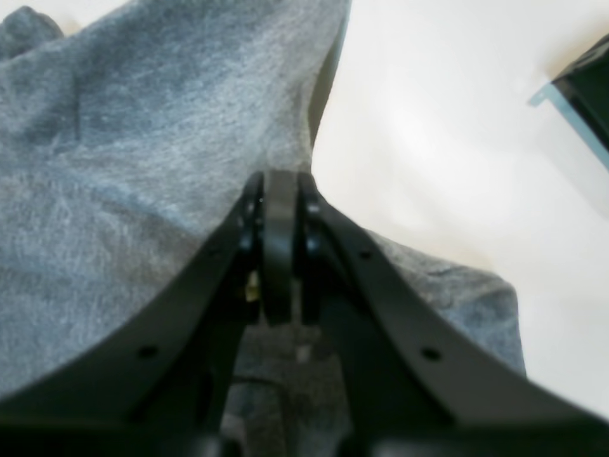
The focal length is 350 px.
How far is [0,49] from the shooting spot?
14.3 centimetres

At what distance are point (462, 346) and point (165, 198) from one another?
12.7 cm

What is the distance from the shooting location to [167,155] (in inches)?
5.95

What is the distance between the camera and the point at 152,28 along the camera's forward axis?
13.7cm

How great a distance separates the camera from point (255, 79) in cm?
14.5

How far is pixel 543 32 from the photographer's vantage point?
15.6 centimetres

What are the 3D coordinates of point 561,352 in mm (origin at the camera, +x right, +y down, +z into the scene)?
(120, 58, 167)

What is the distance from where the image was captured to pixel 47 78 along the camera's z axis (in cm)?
14.0

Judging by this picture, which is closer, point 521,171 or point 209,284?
point 209,284

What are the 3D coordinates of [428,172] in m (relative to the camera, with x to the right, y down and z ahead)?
(0.056, -0.026, 0.161)

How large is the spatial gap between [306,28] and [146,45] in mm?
67

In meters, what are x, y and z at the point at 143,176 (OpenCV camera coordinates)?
(-0.071, -0.023, 0.149)

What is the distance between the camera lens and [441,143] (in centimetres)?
16.0

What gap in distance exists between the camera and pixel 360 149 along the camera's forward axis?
0.529 feet

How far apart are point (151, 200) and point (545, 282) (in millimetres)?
181

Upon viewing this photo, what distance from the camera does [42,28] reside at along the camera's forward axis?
14.5 centimetres

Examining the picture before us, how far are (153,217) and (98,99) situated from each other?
56mm

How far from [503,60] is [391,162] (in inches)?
2.57

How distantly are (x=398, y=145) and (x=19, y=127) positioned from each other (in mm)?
168

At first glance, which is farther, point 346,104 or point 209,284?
point 346,104

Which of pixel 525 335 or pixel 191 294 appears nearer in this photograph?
pixel 191 294
